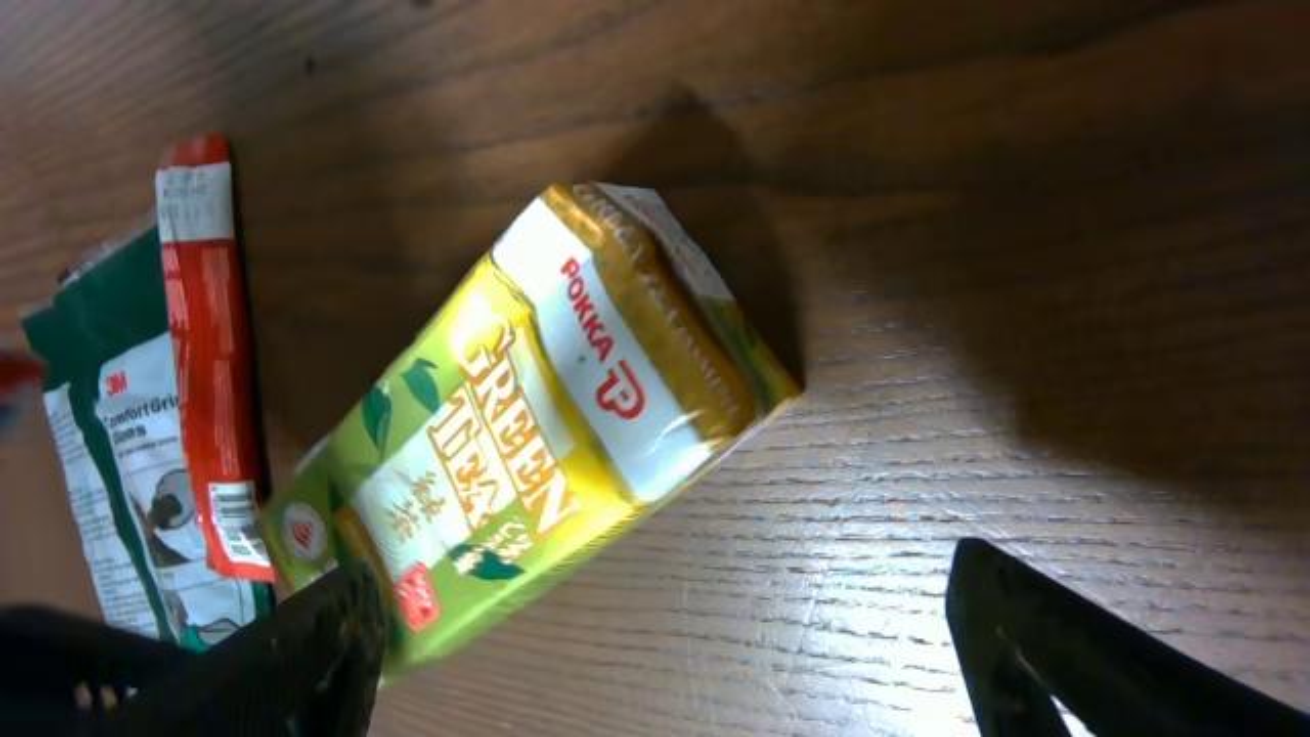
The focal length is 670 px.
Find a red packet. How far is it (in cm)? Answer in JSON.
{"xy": [193, 177], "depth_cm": 21.9}
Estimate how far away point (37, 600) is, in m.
0.376
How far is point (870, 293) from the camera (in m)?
0.125
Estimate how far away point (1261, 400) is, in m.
0.099
